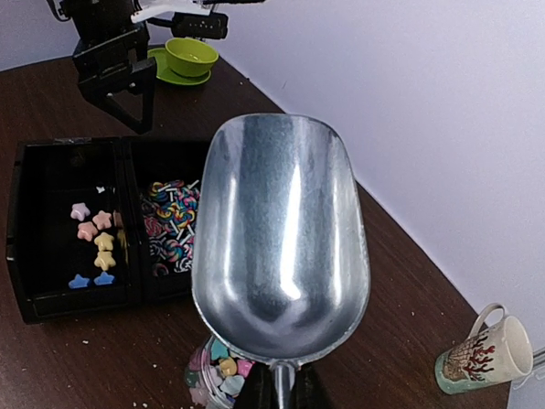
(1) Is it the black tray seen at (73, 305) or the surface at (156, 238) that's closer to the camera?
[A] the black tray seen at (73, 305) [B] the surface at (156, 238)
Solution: A
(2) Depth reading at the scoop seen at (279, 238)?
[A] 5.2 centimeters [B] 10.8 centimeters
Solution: B
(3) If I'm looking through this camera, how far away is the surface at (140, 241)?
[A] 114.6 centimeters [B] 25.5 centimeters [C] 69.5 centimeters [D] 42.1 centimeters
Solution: B
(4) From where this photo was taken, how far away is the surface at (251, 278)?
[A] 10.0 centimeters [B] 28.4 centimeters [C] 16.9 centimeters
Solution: A
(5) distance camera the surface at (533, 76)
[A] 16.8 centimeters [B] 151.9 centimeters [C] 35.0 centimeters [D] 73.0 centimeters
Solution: C
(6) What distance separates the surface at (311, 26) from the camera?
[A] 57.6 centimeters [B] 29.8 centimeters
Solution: A
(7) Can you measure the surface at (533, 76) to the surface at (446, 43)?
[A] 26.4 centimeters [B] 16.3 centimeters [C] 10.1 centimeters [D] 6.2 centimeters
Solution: B
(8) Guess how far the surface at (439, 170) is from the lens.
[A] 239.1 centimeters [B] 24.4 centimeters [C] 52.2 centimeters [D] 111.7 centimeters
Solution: C
